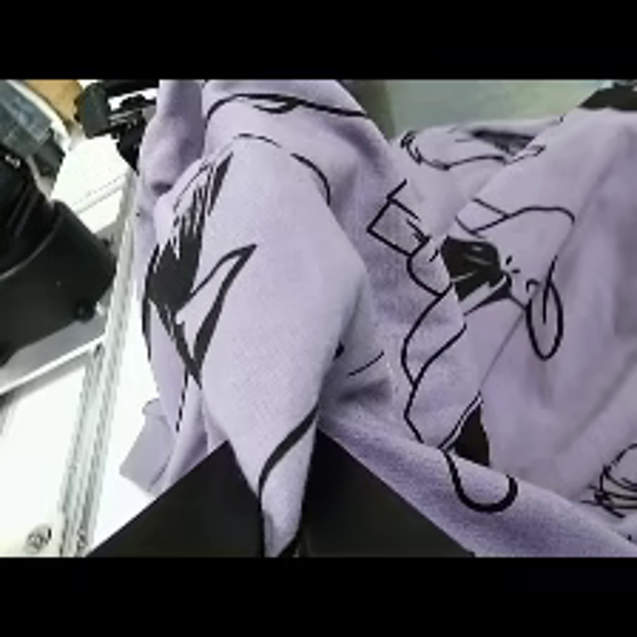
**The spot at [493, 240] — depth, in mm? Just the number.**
341

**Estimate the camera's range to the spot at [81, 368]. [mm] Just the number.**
575

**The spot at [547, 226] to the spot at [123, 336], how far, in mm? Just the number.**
371

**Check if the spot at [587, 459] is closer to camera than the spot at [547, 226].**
Yes.

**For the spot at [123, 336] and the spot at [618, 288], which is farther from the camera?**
spot at [123, 336]

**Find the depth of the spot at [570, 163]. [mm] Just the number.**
351

